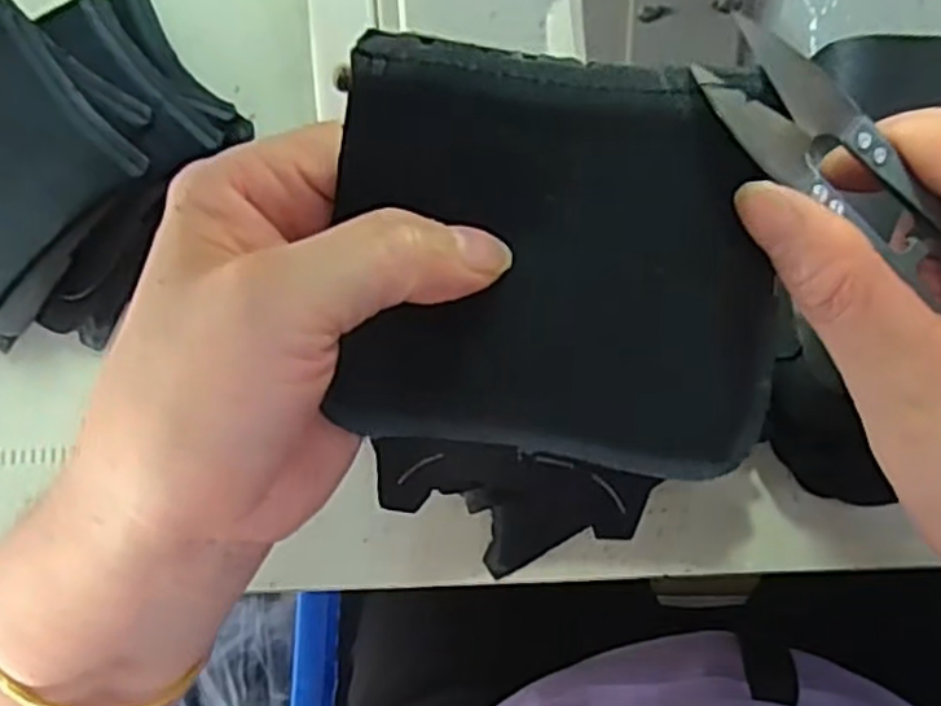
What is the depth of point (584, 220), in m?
0.194
